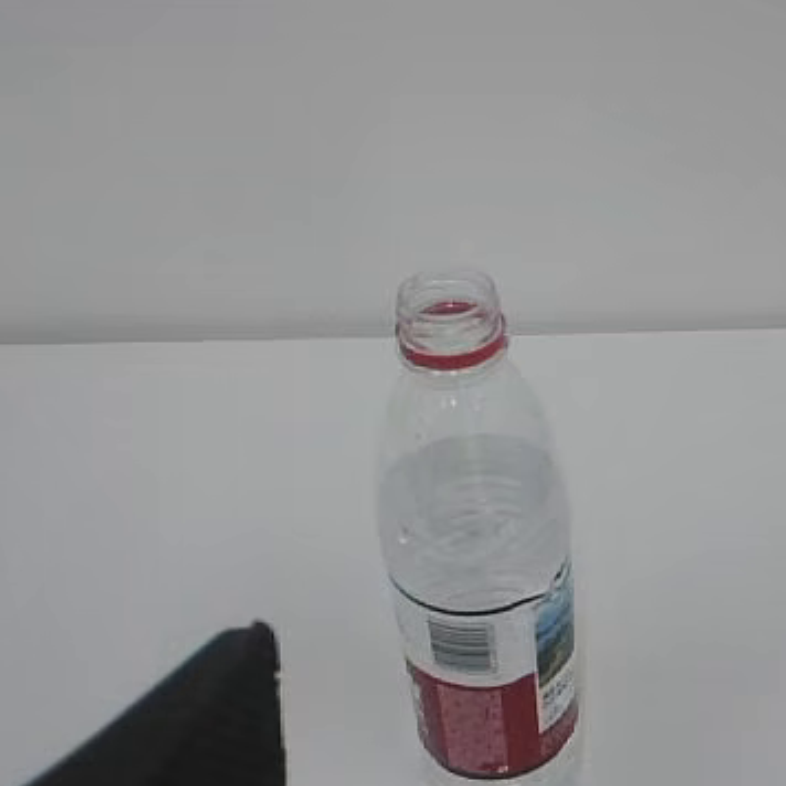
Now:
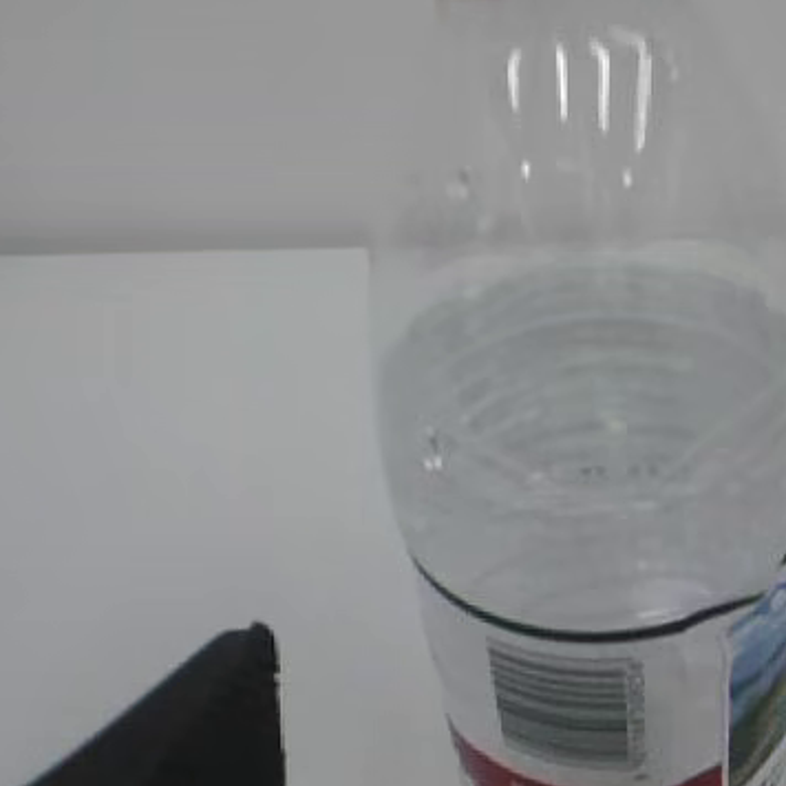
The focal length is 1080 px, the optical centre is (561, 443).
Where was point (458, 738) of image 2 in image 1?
[410, 664]
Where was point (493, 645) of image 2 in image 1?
[429, 618]
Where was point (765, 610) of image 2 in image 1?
[548, 600]
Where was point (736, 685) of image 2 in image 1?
[538, 634]
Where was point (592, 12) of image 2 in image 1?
[484, 182]
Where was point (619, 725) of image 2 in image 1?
[486, 653]
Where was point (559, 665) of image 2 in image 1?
[458, 626]
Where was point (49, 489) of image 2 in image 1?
[111, 524]
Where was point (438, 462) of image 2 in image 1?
[406, 540]
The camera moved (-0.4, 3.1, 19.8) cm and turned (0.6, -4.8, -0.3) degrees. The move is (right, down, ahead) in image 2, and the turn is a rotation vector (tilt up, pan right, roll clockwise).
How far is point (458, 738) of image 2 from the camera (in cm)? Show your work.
Same point in image 1: (410, 664)
Lens distortion: small
Without the rotation = (410, 664) rotated by (-0.6, 4.8, 0.3) degrees = (500, 673)
Disparity in y = 673 - 738 = -65 px
Pixels from centre = 673 - 443 = 230 px
Depth = (focal length * move down - pixels from centre * move ahead) / disparity = (1080 * 3.1 - 230 * 19.8) / (-65) = (3348 - 4554) / (-65) = -1206 / (-65) = 18.6 cm
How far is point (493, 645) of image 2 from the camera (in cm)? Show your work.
Same point in image 1: (429, 618)
Lens distortion: small
Without the rotation = (429, 618) rotated by (-0.6, 4.8, 0.3) degrees = (519, 628)
Disparity in x = 519 - 493 = 26 px
Pixels from centre = 519 - 561 = -42 px
Depth = (focal length * move right - pixels from centre * move ahead) / disparity = (1080 * (-0.4) - (-42) * 19.8) / 26 = (-432 - (-831.6)) / 26 = 399.6 / 26 = 15.4 cm
